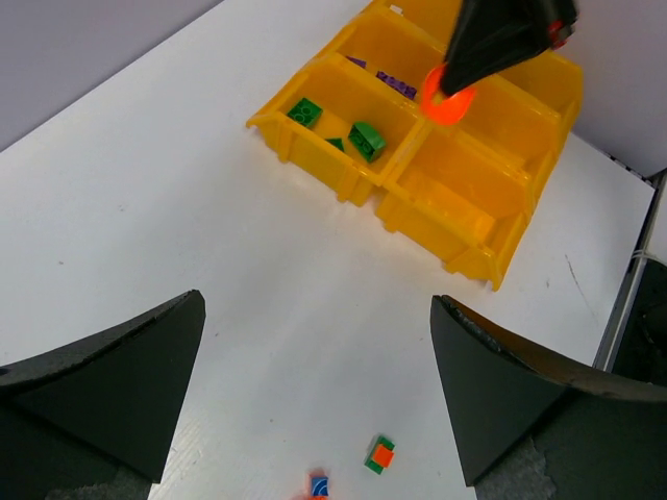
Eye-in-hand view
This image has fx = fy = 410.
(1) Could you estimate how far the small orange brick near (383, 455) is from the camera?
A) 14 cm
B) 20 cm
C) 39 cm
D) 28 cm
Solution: C)
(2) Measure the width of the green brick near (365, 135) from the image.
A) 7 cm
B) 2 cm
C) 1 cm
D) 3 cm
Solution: D)
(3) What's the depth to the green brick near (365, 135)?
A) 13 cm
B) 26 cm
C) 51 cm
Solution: C)
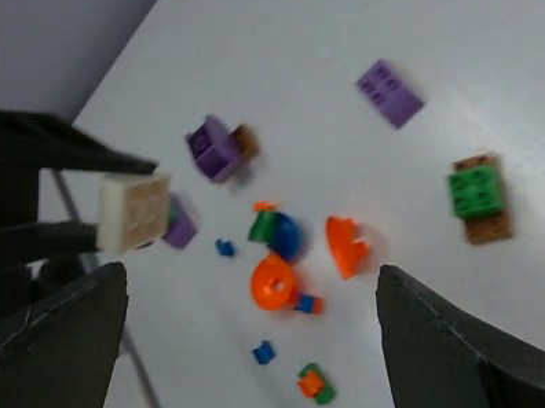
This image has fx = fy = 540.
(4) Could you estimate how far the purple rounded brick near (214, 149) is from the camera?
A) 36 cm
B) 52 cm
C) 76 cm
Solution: B)
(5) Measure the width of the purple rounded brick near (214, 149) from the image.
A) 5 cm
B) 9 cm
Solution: A)
